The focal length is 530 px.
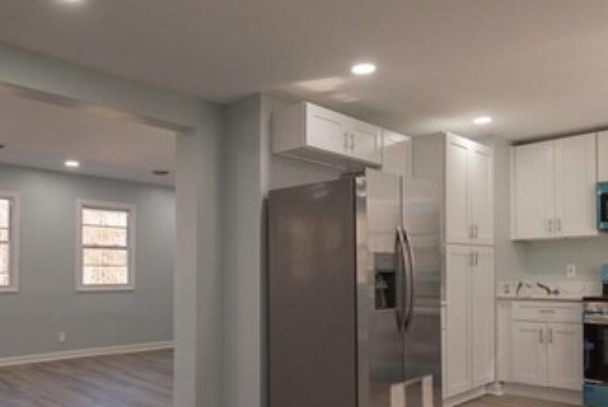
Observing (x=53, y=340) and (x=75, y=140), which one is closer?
(x=75, y=140)

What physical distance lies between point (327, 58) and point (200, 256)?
168cm

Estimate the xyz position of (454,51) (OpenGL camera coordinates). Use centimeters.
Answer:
(88, 88, -336)

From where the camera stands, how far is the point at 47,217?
7.02 meters

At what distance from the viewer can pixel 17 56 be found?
3110 mm

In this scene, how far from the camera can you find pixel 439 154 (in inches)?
190

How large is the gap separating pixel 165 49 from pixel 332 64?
3.39ft

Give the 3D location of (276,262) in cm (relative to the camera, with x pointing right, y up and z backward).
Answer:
(-20, -43, -381)

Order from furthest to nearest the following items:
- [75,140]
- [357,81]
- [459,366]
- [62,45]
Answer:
[75,140] > [459,366] > [357,81] > [62,45]

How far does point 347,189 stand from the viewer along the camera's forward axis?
3447 mm

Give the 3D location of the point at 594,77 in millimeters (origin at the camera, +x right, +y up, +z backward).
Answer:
(1932, 818, -3846)

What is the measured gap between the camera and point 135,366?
646cm

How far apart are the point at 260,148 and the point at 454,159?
1877 millimetres

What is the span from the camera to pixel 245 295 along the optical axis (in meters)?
3.93

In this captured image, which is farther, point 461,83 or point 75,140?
point 75,140

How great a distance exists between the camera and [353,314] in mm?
3319

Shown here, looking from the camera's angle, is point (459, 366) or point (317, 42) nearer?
point (317, 42)

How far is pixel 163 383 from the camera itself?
5501 millimetres

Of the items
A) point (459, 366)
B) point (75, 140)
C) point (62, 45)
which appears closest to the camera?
point (62, 45)

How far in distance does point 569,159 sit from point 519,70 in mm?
1984

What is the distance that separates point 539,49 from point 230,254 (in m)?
2.46

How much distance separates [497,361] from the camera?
204 inches

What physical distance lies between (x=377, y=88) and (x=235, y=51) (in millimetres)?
1173
